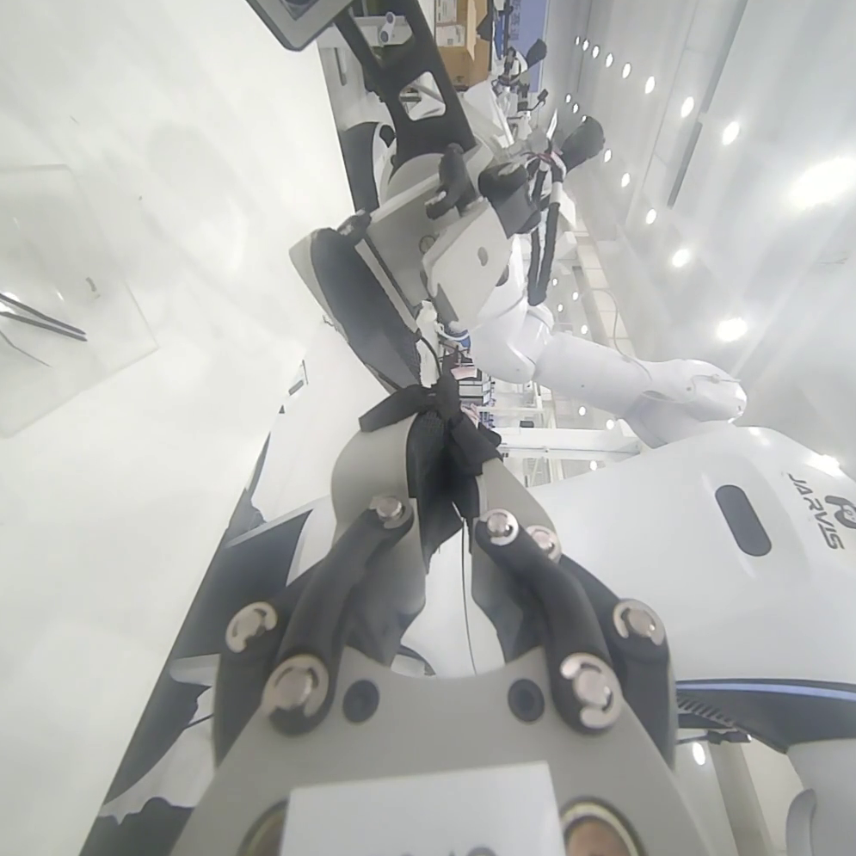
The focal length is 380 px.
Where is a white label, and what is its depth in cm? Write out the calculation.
Location: (488, 826)
Edge pixels: (286, 823), (559, 823)
Size in pixels = 559 - 286 = 273 px
Actual size ≈ 3.3 cm
Distance from the camera = focal length × actual size / size in pixels = 380 × 3.3 / 273 = 4.6 cm
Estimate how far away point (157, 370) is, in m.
0.278
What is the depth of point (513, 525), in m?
0.092
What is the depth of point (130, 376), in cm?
25.7
